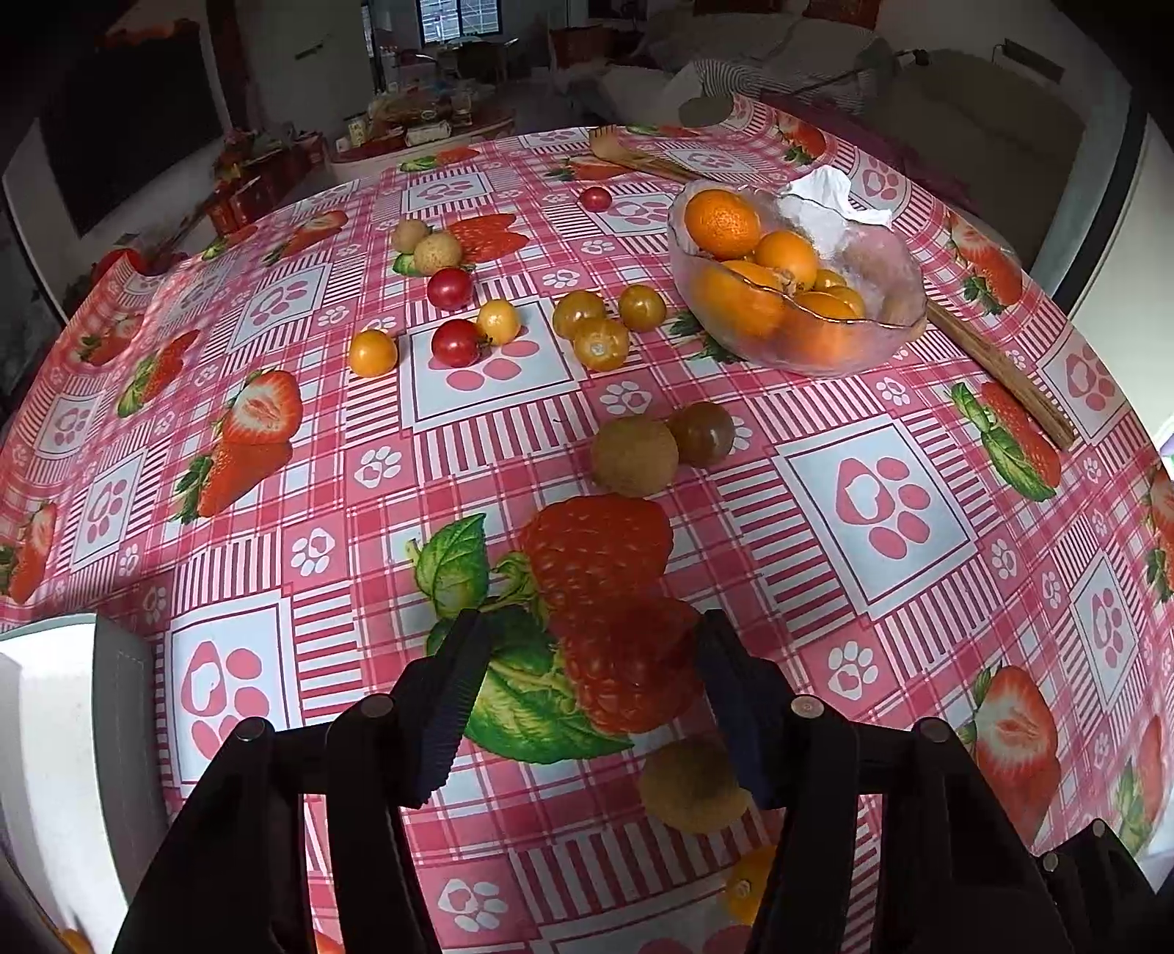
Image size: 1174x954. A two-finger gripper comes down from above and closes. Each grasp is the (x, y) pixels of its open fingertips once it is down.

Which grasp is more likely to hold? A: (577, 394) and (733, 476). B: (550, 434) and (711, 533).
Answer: B

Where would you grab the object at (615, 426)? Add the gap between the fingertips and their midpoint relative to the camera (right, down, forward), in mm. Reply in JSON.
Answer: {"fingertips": [[615, 401], [655, 556]], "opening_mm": 61, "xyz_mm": [14, -10, 146]}

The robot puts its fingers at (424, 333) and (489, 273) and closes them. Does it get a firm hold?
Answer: Yes

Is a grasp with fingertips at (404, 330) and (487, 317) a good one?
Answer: No

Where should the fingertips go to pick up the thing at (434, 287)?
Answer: [[406, 321], [495, 280]]

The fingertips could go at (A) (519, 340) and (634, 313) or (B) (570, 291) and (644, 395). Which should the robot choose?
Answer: B

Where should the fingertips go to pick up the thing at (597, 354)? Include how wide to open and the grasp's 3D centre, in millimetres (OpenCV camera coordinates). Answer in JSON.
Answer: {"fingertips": [[550, 307], [623, 386]], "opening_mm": 60, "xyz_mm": [-3, -66, 179]}

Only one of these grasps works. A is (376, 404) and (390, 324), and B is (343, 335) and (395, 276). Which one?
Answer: A

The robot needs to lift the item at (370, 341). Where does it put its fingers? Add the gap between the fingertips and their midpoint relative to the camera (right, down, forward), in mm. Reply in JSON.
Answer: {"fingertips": [[332, 387], [420, 341]], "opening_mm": 45, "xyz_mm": [-95, -61, 178]}

